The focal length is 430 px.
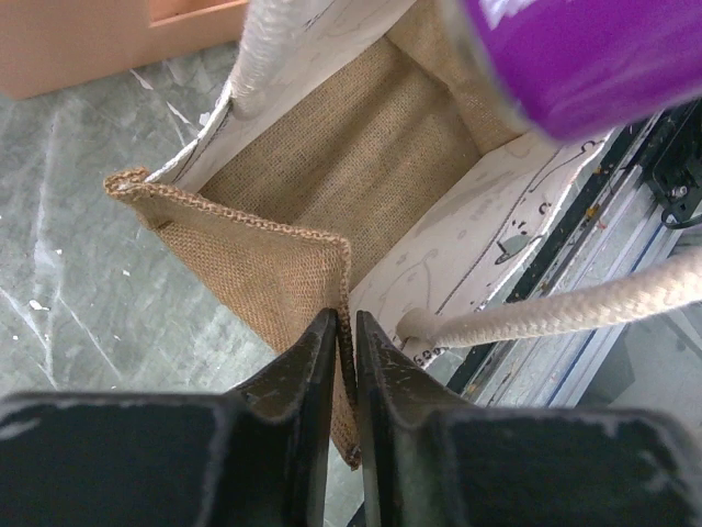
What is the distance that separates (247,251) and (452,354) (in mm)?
218

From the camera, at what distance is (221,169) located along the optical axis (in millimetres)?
262

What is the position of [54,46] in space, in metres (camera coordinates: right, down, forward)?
(-0.139, -0.103, 0.200)

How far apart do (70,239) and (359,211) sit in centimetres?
17.7

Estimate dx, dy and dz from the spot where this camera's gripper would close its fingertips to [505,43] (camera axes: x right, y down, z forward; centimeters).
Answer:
(2.9, -6.3, -6.5)

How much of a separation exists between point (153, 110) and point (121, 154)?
3.3 cm

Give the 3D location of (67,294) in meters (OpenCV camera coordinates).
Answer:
(-0.161, 0.016, 0.242)

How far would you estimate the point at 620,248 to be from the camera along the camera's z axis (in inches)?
15.50

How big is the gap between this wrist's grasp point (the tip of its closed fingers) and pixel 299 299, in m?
0.03

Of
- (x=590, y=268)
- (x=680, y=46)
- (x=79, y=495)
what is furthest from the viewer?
(x=590, y=268)

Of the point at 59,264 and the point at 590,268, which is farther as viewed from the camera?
the point at 590,268

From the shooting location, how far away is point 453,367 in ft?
1.09

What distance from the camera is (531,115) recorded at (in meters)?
0.09

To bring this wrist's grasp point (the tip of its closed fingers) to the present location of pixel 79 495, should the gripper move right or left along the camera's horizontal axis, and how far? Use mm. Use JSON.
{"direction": "left", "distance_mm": 23}

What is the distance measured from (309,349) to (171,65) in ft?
0.75

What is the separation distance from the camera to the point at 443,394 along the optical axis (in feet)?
0.29

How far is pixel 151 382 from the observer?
0.847 ft

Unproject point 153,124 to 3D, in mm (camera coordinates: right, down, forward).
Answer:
(-118, -85, 256)

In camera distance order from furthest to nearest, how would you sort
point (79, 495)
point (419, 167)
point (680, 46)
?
point (419, 167), point (680, 46), point (79, 495)

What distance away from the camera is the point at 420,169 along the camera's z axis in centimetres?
31.3

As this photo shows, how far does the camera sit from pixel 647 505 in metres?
0.03

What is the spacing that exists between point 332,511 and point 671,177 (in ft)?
1.38

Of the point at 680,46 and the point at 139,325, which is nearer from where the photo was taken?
the point at 680,46

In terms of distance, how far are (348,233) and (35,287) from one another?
188 millimetres

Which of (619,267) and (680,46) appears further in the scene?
(619,267)

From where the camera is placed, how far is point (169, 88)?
0.850ft

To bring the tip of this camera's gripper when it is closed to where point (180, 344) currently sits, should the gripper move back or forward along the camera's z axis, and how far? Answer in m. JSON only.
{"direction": "forward", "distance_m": 0.114}
